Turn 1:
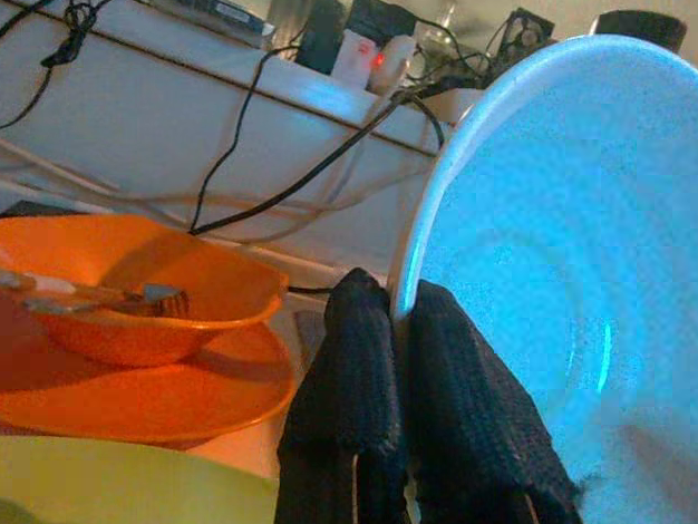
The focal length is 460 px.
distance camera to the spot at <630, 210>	150 mm
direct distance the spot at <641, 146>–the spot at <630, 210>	23 mm
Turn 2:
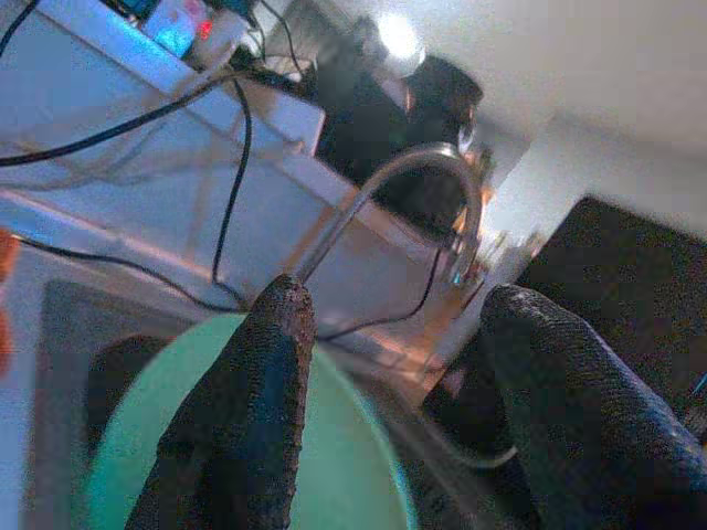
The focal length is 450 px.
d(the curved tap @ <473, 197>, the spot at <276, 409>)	394 mm
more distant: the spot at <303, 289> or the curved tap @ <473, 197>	the curved tap @ <473, 197>
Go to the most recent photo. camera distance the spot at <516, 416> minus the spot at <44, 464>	-186 mm
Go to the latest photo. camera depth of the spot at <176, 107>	435 mm
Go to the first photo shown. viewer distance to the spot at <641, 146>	137 mm
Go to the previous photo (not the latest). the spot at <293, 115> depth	471 mm
